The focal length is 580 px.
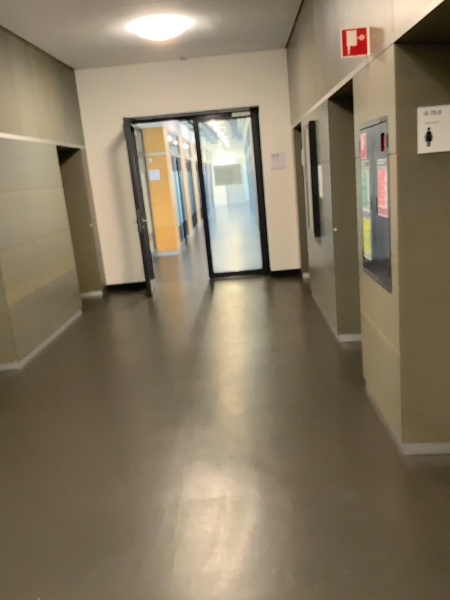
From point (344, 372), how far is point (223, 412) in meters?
1.10

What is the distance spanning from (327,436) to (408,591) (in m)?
1.31

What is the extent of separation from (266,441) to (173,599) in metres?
1.32

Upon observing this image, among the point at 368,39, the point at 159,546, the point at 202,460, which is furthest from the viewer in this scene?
the point at 202,460

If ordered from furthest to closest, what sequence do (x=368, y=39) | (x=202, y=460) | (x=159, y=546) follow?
(x=202, y=460), (x=368, y=39), (x=159, y=546)

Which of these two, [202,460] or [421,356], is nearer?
[421,356]

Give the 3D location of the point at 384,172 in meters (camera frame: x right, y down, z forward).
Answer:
(0.88, -0.70, 3.17)

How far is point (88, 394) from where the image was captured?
445cm

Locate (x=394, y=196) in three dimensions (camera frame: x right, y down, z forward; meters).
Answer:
(0.83, -0.51, 2.81)

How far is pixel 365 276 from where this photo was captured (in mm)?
3648

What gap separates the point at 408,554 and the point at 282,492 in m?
0.71

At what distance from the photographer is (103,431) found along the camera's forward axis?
3.75 metres

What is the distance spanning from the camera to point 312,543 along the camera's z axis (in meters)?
2.44

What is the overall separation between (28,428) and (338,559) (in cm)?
240

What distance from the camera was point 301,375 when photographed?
174 inches

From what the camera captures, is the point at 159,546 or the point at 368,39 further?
the point at 368,39

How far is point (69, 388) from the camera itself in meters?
4.60

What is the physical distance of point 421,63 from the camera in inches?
105

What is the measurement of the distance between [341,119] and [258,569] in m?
3.57

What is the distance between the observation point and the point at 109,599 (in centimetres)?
223

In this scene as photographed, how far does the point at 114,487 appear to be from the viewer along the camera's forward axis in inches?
120

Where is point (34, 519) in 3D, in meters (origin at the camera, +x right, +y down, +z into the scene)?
(-0.94, 1.08, 2.83)

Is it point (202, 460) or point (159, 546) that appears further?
point (202, 460)
